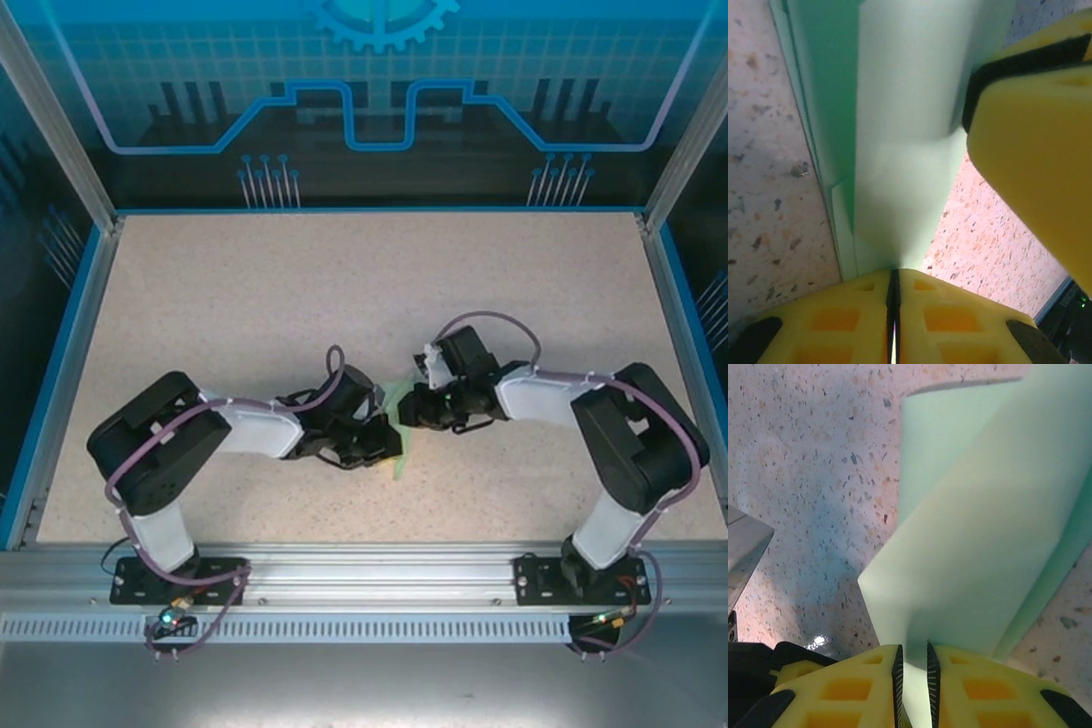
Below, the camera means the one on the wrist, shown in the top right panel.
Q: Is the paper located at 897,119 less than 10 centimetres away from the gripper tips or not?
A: yes
